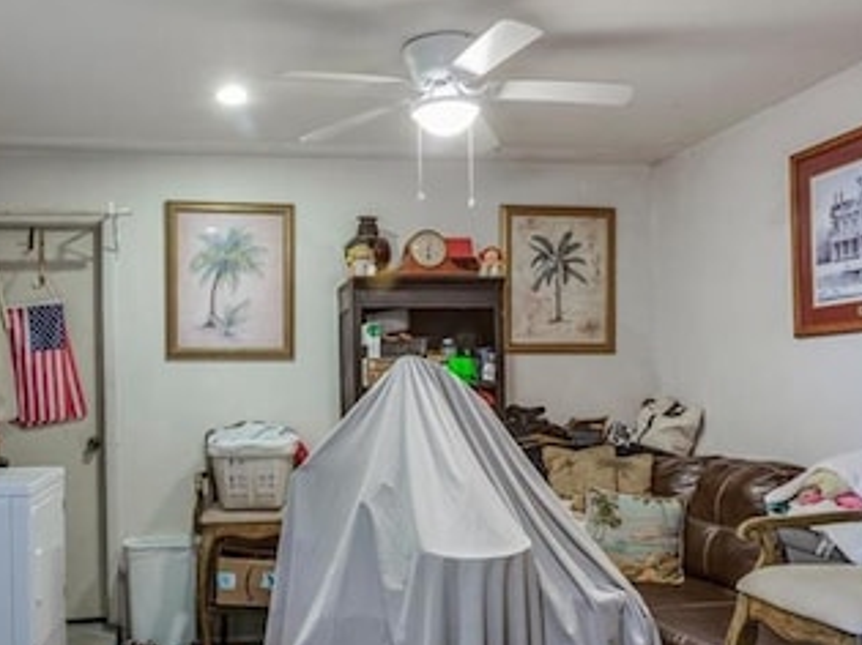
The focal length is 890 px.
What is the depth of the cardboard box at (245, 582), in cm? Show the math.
Edge pixels: (215, 581), (274, 581)
Physical size ≈ 26.6 cm
Apparent size = 274 - 215 = 59 px
Distance = focal length * physical size / apparent size = 890 * 26.6 / 59 = 401.3 cm
